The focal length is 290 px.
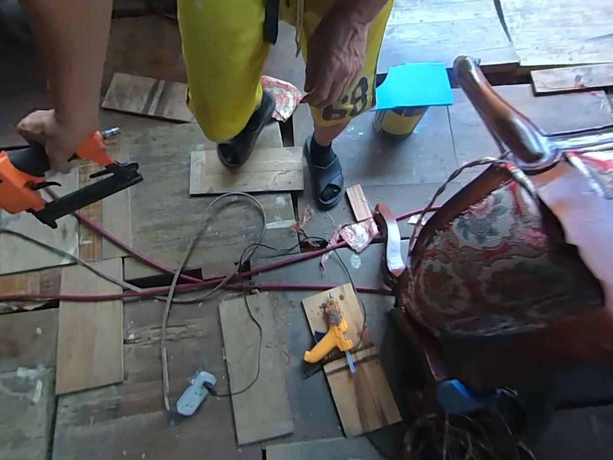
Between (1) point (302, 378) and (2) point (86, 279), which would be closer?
(1) point (302, 378)

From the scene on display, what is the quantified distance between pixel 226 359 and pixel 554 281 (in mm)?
858

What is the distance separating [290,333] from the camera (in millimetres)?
935

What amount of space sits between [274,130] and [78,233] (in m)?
0.80

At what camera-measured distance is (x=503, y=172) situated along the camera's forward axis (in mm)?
484

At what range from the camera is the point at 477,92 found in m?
0.59

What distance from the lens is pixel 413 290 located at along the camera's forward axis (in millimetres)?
706

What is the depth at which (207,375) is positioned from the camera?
35.18 inches

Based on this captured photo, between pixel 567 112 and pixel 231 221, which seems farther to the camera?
pixel 567 112

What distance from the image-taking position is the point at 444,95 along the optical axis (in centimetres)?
91.0

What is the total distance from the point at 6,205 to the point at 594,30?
2066mm

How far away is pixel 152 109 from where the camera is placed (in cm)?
115.3

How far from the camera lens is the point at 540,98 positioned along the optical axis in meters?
1.16

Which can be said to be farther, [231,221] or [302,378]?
[231,221]

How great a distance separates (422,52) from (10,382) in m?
1.92

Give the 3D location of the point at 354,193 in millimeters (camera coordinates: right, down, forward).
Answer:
(171, -131, 1052)

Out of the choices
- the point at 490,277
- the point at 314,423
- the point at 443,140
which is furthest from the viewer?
the point at 443,140

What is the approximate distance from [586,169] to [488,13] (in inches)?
50.02

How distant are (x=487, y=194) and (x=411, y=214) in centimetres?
55.6

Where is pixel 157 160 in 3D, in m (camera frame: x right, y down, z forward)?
(-0.556, -0.259, 1.084)

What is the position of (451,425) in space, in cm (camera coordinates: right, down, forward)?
(40.0, 54.1, 80.6)

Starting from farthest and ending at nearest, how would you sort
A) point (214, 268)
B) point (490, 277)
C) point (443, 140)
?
1. point (443, 140)
2. point (214, 268)
3. point (490, 277)

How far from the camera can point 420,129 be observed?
114.1 centimetres
